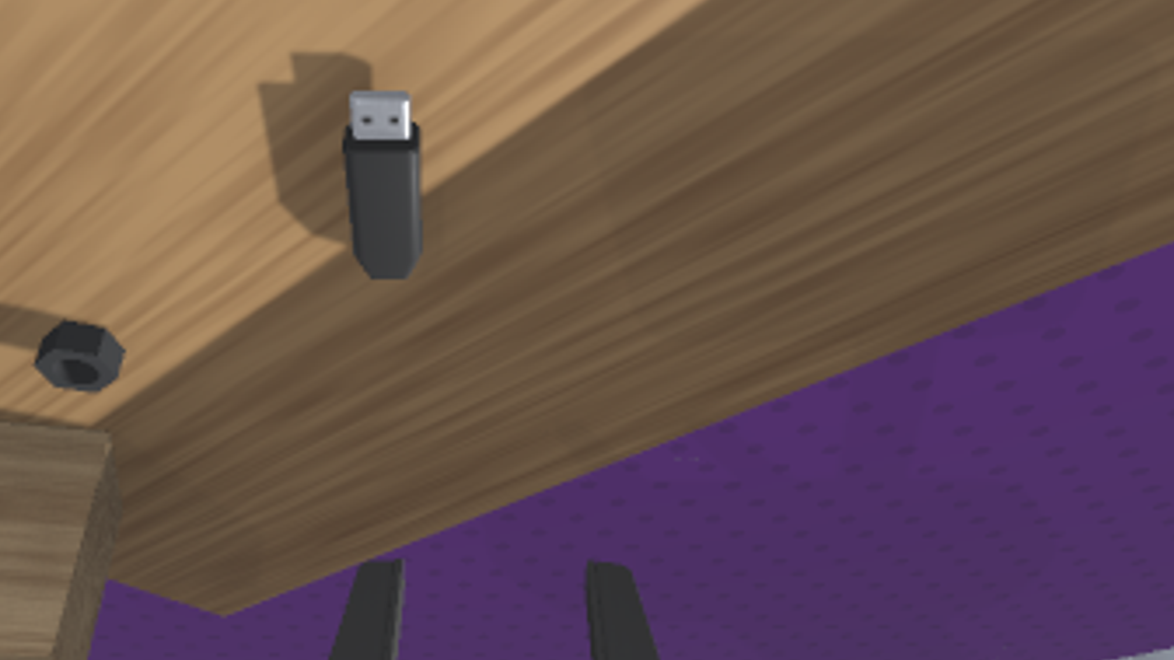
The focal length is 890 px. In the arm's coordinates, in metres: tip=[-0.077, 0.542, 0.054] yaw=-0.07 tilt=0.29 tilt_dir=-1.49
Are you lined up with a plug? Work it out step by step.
Plug: pixel (382, 183)
Spot straight below the gripper: (478, 222)
Gap right in the image ≈ -0.013 m
Gap up in the image ≈ 0.016 m
Image right, in the arm's axes = (cos(yaw), sin(yaw)) = (cos(-0.07), sin(-0.07)) = (0.998, -0.070)
Image up, in the arm's axes = (-sin(yaw), cos(yaw)) = (0.070, 0.998)
Move = gap right × image right + gap up × image up = -0.013 × (0.998, -0.070) + 0.016 × (0.070, 0.998) = (-0.012, 0.017) m
Goal = tip + move = (-0.077, 0.542) + (-0.012, 0.017) = (-0.089, 0.559) m
Length of the move = √((-0.012)² + 0.017²) = 0.021 m
Lined up (within 0.02 m)? 0.021 ≥ 0.02, so no
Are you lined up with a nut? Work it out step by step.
Nut: pixel (78, 343)
Spot straight below the gripper: (478, 222)
Gap right in the image ≈ -0.073 m
Gap up in the image ≈ -0.023 m
Image right, in the arm's axes = (cos(yaw), sin(yaw)) = (cos(-0.07), sin(-0.07)) = (0.998, -0.070)
Image up, in the arm's axes = (-sin(yaw), cos(yaw)) = (0.070, 0.998)
Move = gap right × image right + gap up × image up = -0.073 × (0.998, -0.070) + (-0.023) × (0.070, 0.998) = (-0.074, -0.018) m
Goal = tip + move = (-0.077, 0.542) + (-0.074, -0.018) = (-0.151, 0.524) m
Length of the move = √((-0.074)² + (-0.018)²) = 0.076 m
Lined up (within 0.02 m)? 0.076 ≥ 0.02, so no
